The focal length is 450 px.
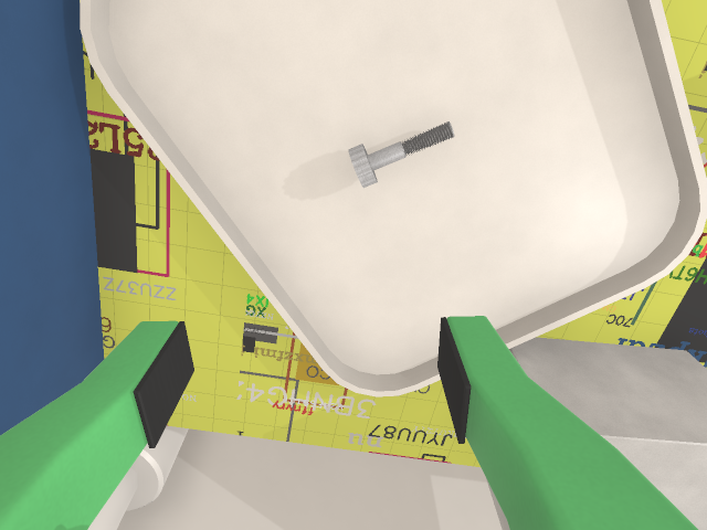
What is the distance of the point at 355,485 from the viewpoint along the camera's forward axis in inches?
18.24

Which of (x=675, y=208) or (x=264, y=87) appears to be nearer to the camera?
(x=264, y=87)

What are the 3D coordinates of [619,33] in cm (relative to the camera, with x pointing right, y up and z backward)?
(14.5, 12.6, -24.3)

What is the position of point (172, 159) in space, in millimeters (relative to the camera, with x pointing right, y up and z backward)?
(-104, 61, -256)

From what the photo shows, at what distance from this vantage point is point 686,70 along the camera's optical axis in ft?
0.832

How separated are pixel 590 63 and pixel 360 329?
0.715ft

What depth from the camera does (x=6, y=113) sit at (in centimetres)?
20.0

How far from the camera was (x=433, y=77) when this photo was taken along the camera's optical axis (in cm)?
25.2

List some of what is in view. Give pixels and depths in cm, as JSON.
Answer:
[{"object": "tray", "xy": [444, 223], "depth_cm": 29.0}, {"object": "box", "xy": [633, 409], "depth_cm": 26.9}, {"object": "bolt", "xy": [394, 152], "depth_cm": 25.4}]

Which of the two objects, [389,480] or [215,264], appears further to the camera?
[389,480]

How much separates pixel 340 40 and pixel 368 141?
0.057m

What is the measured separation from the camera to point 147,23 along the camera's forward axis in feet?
0.790

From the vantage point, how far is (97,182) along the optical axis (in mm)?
281

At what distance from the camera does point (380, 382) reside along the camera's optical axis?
0.335 metres

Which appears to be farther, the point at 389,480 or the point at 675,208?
the point at 389,480

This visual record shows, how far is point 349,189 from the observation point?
0.280 meters

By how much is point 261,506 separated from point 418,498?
0.525ft

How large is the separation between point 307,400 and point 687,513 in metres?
0.260
